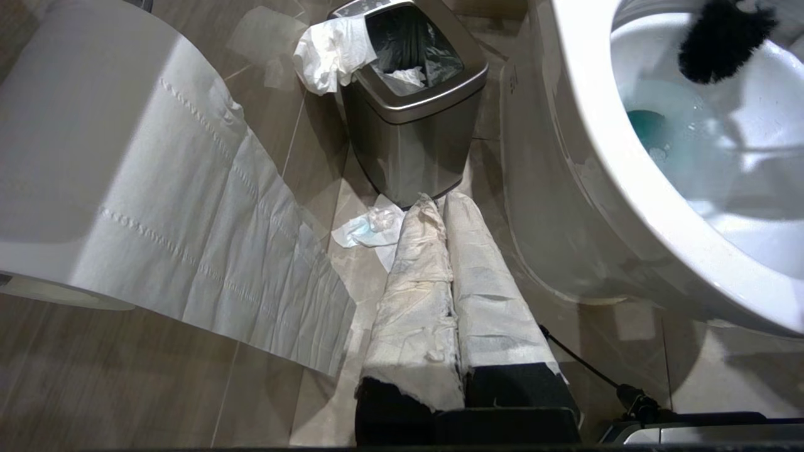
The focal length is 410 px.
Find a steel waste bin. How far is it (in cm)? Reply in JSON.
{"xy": [411, 125], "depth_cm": 56.8}
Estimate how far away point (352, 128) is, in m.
0.673
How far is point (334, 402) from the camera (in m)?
0.681
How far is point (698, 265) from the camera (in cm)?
32.2
